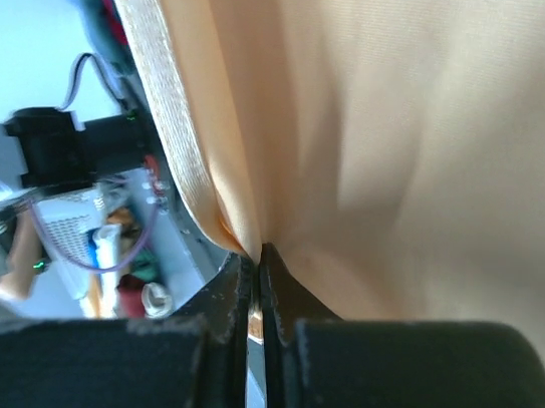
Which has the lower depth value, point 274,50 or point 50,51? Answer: Point 274,50.
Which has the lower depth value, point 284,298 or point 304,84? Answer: Point 284,298.
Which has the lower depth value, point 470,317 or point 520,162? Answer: Point 520,162.
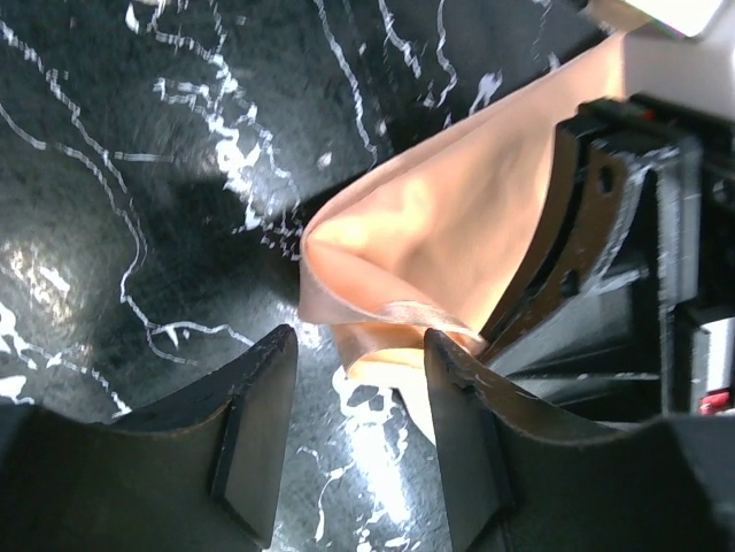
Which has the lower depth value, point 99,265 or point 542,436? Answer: Point 542,436.
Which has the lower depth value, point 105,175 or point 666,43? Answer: Point 666,43.
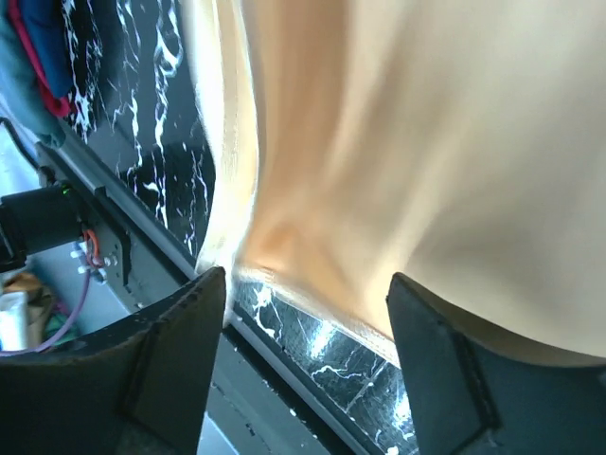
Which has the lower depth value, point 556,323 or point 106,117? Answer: Point 556,323.
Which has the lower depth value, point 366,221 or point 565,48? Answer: Point 565,48.
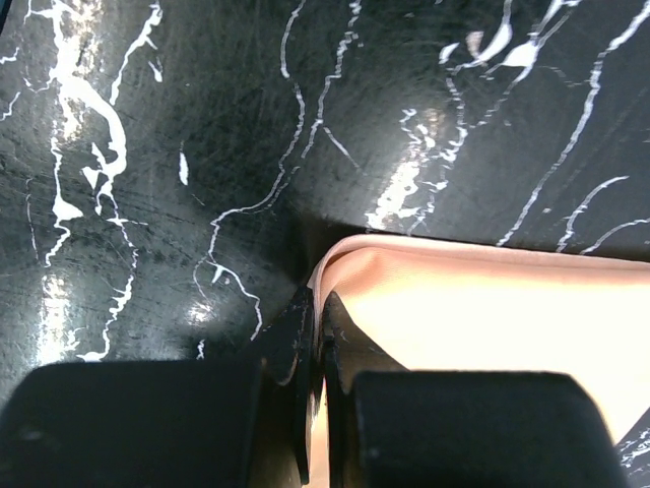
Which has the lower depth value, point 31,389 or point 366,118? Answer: Point 31,389.
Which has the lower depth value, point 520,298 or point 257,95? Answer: Point 257,95.
